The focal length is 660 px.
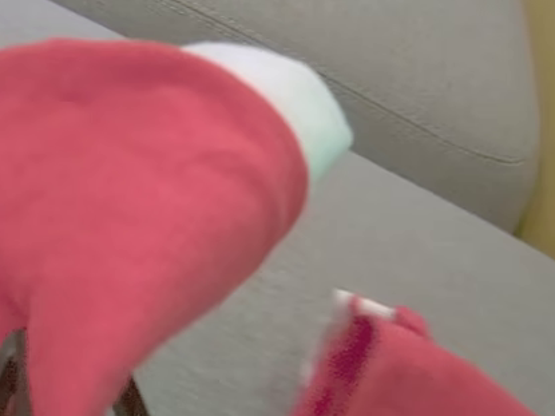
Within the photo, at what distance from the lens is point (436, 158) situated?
510mm

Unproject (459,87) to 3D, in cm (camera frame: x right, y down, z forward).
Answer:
(12.3, -8.4, 55.5)

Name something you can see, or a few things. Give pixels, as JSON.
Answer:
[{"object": "garment", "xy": [117, 201]}]

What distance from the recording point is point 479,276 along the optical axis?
1.138 feet

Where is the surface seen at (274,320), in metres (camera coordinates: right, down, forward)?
(-0.001, 0.040, 0.244)

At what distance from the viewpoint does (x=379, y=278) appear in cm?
29.9

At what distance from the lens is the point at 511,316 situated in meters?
0.34

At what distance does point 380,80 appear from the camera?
1.659 ft

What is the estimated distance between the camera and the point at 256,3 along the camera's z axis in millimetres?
486

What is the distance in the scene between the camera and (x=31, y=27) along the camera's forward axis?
30.4 cm

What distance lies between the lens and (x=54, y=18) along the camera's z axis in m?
0.32
